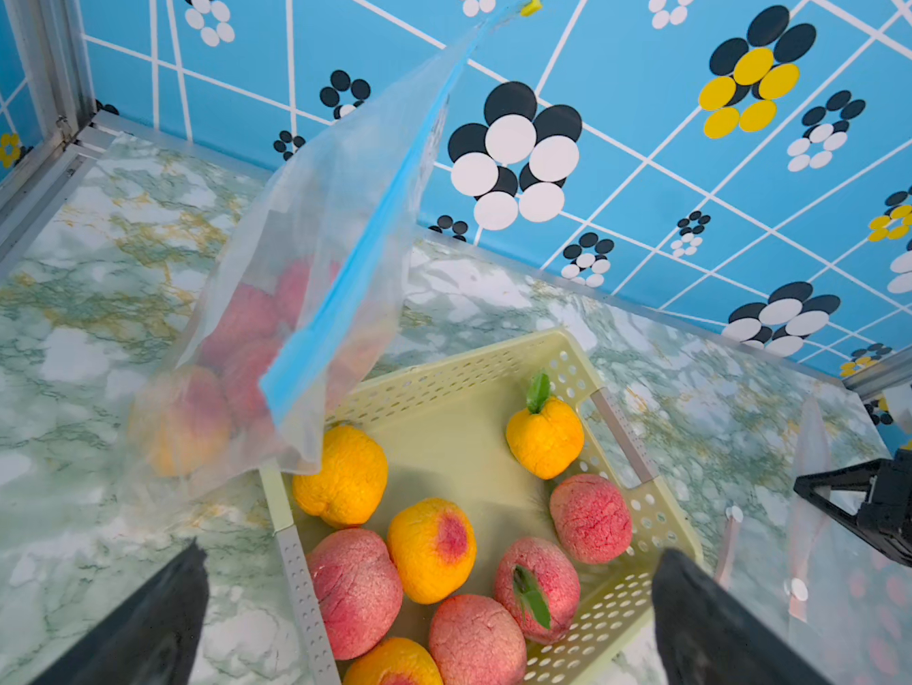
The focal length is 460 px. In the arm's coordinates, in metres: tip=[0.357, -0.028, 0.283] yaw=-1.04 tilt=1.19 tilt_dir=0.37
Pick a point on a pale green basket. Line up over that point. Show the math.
Pale green basket: pixel (434, 411)
Spot straight below the gripper: (258, 670)
Gap right in the picture ≈ 0.119 m
Gap up in the picture ≈ 0.189 m
Picture right, in the arm's axes = (cos(yaw), sin(yaw)) = (cos(-1.04), sin(-1.04)) = (0.506, -0.862)
Picture up, in the arm's axes = (-sin(yaw), cos(yaw)) = (0.862, 0.506)
Move = gap right × picture right + gap up × picture up = 0.119 × (0.506, -0.862) + 0.189 × (0.862, 0.506) = (0.223, -0.007) m
Target = tip + move = (0.357, -0.028) + (0.223, -0.007) = (0.580, -0.035) m
Length of the move = √(0.223² + (-0.007)²) = 0.223 m
Lined up before the move (within 0.02 m)? 0.223 ≥ 0.02, so no
